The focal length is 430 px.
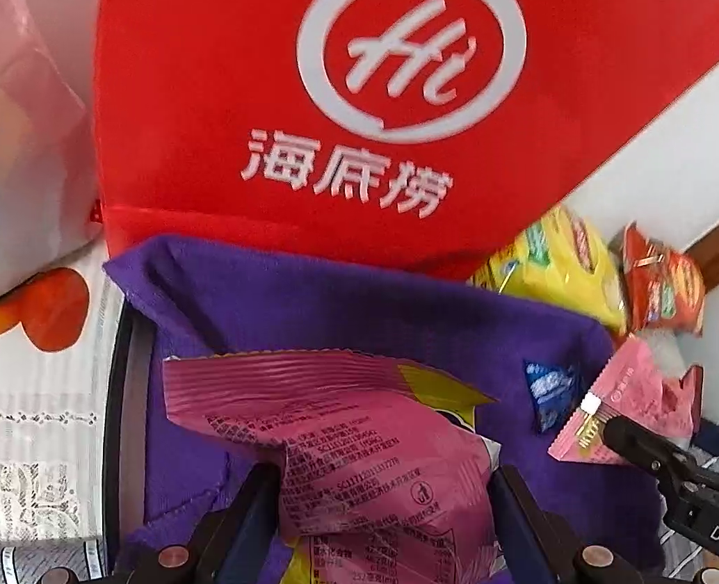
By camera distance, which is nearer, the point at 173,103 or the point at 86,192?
the point at 173,103

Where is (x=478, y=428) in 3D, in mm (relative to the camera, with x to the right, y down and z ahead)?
(72, 82, 243)

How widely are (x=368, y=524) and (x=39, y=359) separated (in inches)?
7.37

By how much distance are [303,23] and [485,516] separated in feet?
0.518

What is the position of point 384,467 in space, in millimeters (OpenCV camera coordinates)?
(5, 38, 88)

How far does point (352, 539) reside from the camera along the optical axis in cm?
8.5

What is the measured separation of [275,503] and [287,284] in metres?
0.141

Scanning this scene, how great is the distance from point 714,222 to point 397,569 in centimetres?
64.3

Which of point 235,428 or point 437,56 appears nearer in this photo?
point 235,428

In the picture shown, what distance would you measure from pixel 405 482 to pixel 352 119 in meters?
0.136

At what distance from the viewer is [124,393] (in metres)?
0.165

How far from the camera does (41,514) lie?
132mm

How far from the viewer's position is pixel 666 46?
121mm

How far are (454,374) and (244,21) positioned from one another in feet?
0.723

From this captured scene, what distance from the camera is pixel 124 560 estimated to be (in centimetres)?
11.8

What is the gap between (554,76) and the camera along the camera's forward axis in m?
0.145

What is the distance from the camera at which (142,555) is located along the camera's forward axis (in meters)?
0.126

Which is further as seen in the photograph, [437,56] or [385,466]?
[437,56]

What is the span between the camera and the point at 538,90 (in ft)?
0.499

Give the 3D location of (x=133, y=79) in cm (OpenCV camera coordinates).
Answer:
(-8.2, -8.1, 12.7)

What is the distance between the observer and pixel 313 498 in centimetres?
8.7

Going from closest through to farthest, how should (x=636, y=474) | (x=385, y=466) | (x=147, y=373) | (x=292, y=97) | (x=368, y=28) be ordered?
(x=385, y=466) < (x=368, y=28) < (x=292, y=97) < (x=147, y=373) < (x=636, y=474)

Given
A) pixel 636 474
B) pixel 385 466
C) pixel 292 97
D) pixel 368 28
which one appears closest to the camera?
pixel 385 466
